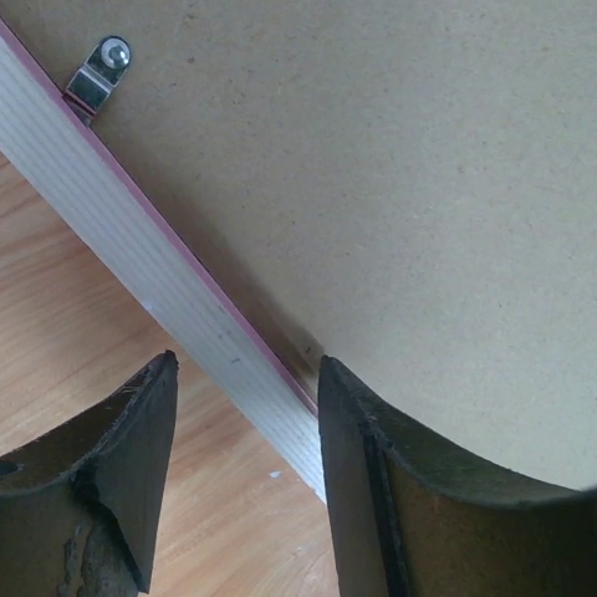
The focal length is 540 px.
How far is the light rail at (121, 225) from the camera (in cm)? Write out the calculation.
Real span ~ 1.7 cm
Edges: (93, 251), (148, 201)
Apparent span = sqrt((148 - 93)**2 + (251 - 201)**2) = 74 px
Distance from the camera = focal length * real span / apparent span = 540 * 1.7 / 74 = 12.4 cm
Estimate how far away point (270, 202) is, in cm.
13.6
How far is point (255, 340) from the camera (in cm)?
14.2
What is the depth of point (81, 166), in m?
0.114
